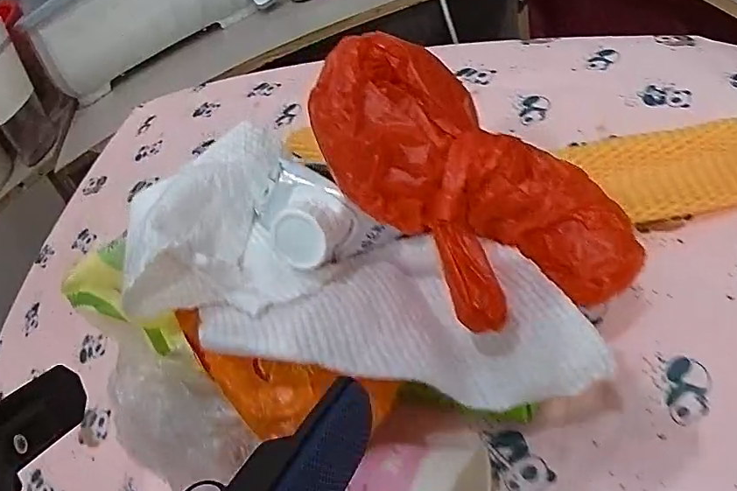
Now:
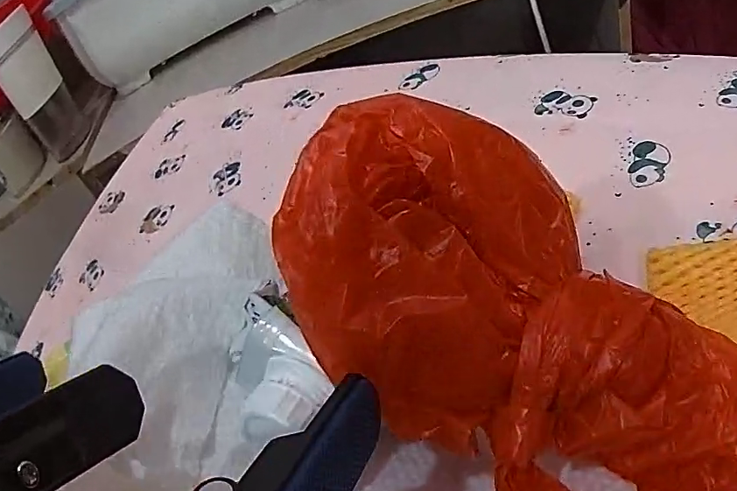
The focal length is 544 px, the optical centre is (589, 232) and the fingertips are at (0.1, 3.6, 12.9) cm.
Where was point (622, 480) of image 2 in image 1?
[511, 245]
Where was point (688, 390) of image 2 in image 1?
[538, 182]
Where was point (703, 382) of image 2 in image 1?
[551, 177]
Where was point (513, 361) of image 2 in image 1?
[444, 165]
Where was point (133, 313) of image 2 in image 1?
[186, 183]
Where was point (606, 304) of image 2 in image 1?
[495, 140]
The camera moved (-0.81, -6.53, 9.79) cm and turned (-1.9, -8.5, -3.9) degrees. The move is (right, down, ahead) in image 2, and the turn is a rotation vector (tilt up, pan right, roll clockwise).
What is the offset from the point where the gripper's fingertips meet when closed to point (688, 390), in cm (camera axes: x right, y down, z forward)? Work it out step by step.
Same point in image 1: (538, 182)
Lens distortion: small
Corrected for the turn = (538, 182) rotated by (1.9, 8.5, 3.9) degrees = (623, 163)
Parallax in y = 163 - 390 = -227 px
Pixels from centre = 163 - 232 = -69 px
Depth = (focal length × move down - pixels from centre × move ahead) / parallax = (544 × (-6.53) - (-69) × 9.79) / (-227) = (-3552.32 - (-675.51)) / (-227) = -2876.81 / (-227) = 12.7 cm
Right of the camera ≈ 2.4 cm
Down from the camera ≈ 3.8 cm
From the fingertips = (right, down, depth) - fingertips = (2.4, 3.8, 12.7) - (0.1, 3.6, 12.9) = (2.3, 0.2, -0.2) cm
Between the fingers? maybe
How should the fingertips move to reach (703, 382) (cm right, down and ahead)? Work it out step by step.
Same point in image 1: (551, 177)
Lens distortion: small
Corrected for the turn = (551, 177) rotated by (1.9, 8.5, 3.9) degrees = (636, 159)
Parallax in y = 159 - 382 = -223 px
Pixels from centre = 159 - 232 = -73 px
Depth = (focal length × move down - pixels from centre × move ahead) / parallax = (544 × (-6.53) - (-73) × 9.79) / (-223) = (-3552.32 - (-714.67)) / (-223) = -2837.65 / (-223) = 12.7 cm
Right of the camera ≈ 2.8 cm
Down from the camera ≈ 3.6 cm
From the fingertips = (right, down, depth) - fingertips = (2.8, 3.6, 12.7) - (0.1, 3.6, 12.9) = (2.7, 0.0, -0.2) cm
Between the fingers? maybe
